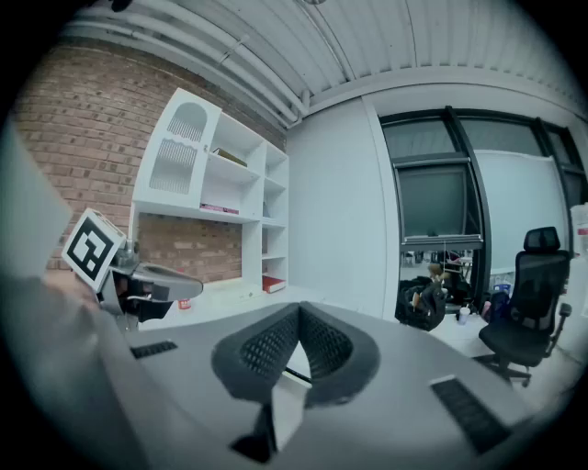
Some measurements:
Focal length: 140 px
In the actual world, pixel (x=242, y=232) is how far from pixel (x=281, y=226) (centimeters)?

34.7cm

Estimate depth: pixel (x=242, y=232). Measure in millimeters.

1131mm

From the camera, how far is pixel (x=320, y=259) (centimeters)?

132.6cm

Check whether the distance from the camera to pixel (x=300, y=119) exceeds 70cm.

Yes

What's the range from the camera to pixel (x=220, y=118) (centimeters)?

68.8cm

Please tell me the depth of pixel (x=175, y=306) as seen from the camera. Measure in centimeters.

53.5cm

